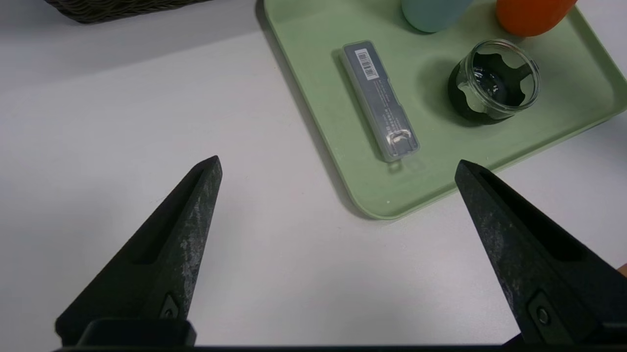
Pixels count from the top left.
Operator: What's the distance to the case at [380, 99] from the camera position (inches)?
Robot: 11.9
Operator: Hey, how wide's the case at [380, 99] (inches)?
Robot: 1.4
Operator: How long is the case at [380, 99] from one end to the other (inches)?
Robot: 4.9
